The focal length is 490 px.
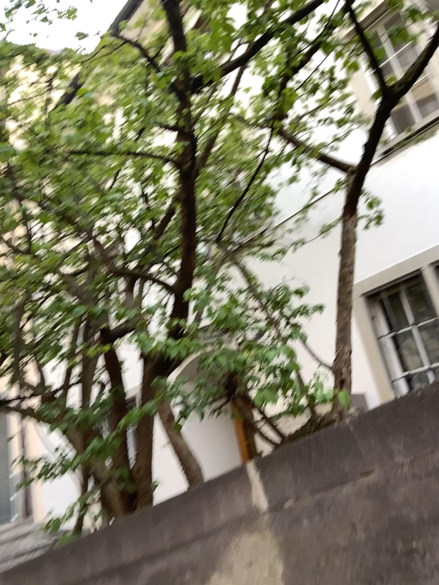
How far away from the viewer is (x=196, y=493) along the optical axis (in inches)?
61.4

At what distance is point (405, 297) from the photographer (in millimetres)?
4586

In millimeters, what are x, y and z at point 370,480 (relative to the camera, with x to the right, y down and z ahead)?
(385, 486, 1257)

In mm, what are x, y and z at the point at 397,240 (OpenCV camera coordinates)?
(1657, -476, 4570)

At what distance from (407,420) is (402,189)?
3800 mm

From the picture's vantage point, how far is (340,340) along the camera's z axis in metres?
1.91

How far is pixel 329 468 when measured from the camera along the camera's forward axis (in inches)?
52.2

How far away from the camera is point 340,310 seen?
2.01m

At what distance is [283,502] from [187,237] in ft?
3.67

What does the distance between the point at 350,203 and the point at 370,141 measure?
0.30m

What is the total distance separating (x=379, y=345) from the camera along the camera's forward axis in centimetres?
479

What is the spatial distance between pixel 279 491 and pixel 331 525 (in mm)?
172

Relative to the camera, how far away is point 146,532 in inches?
65.2

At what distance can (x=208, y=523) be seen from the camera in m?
1.52

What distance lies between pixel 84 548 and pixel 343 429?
1.15m

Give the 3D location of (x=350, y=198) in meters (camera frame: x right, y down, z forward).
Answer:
(0.54, -0.38, 2.04)

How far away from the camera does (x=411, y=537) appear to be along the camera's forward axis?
3.83 feet
